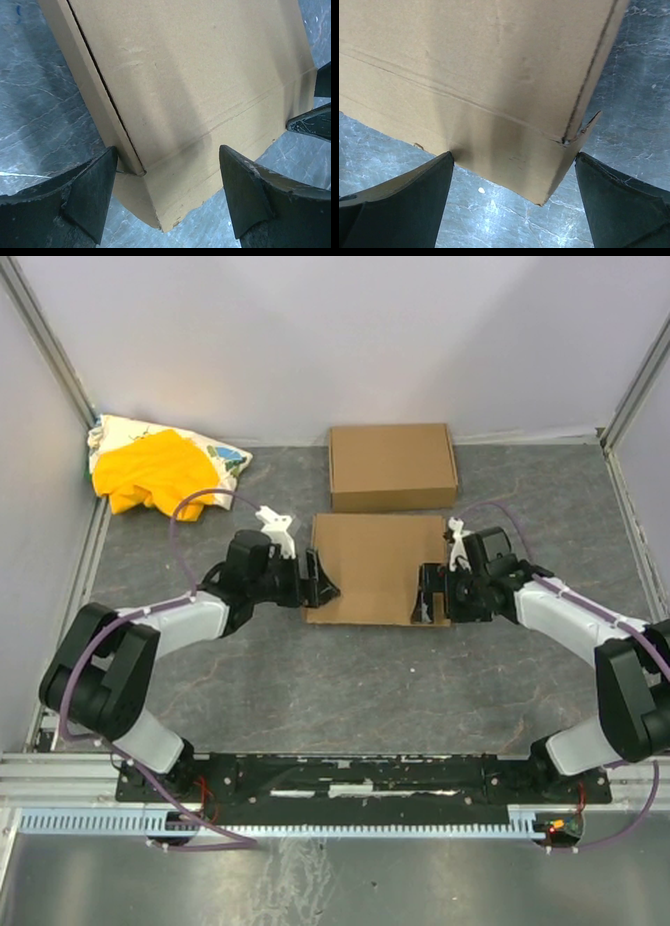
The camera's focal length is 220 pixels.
Give me the depth of the box located at (477, 55).
A. 0.171 metres
B. 0.103 metres
Answer: B
Hey, is the hand aimed at the box located at (477, 55) to within about 0.05 metres?
A. No
B. Yes
Answer: A
